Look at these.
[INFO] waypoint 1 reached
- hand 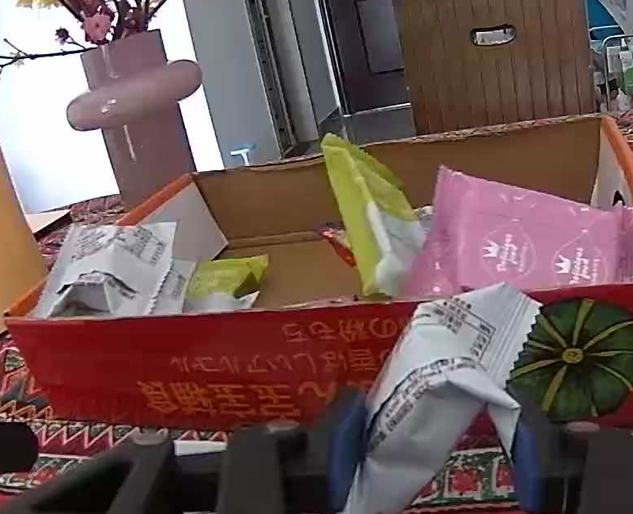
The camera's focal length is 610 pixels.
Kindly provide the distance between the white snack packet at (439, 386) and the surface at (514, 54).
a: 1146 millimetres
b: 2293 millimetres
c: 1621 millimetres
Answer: a
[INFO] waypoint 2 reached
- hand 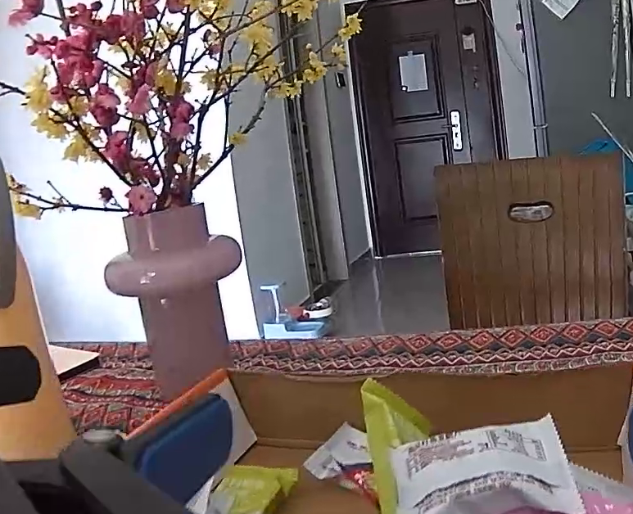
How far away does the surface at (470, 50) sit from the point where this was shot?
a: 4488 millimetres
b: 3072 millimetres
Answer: a
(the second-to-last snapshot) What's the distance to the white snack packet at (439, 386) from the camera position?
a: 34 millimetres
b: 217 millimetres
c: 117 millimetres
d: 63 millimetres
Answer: c
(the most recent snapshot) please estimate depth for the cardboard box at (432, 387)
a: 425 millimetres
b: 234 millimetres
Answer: a
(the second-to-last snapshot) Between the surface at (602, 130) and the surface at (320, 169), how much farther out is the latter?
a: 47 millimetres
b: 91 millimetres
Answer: b
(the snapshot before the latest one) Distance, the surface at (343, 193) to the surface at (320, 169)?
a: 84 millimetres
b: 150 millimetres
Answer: b
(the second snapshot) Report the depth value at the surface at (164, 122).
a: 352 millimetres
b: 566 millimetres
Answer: b
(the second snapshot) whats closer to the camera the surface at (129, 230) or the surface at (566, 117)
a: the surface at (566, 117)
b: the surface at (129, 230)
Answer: b
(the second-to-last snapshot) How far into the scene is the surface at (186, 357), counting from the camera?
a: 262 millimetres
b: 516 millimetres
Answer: a
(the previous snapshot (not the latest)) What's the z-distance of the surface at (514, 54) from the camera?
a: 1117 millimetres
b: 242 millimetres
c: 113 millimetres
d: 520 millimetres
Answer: a
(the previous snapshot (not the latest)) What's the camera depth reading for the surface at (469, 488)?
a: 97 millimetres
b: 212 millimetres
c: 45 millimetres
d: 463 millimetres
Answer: b
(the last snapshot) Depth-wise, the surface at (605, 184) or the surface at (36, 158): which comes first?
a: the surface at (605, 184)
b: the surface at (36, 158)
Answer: a
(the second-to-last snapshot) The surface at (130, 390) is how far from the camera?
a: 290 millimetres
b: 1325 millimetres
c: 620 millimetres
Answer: a
